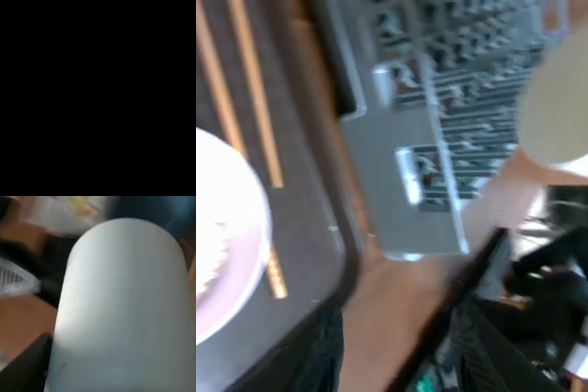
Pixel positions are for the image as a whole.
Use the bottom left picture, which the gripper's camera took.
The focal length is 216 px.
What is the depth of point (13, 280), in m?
0.236
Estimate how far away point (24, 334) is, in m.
0.667
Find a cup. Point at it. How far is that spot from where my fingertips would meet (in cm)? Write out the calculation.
Where the fingertips would meet: pixel (121, 350), depth ≈ 9.5 cm
Cup: pixel (124, 305), depth ≈ 7.6 cm
Forward = object depth − fingertip depth = 7.6 − 9.5 = -1.9 cm
Right of the fingertips ≈ 0.1 cm
Down from the fingertips ≈ -2.3 cm
Total distance = √(forward² + right² + down²) = √((-1.9)² + 0.1² + (-2.3)²) = 3.0 cm
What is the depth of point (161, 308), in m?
0.078
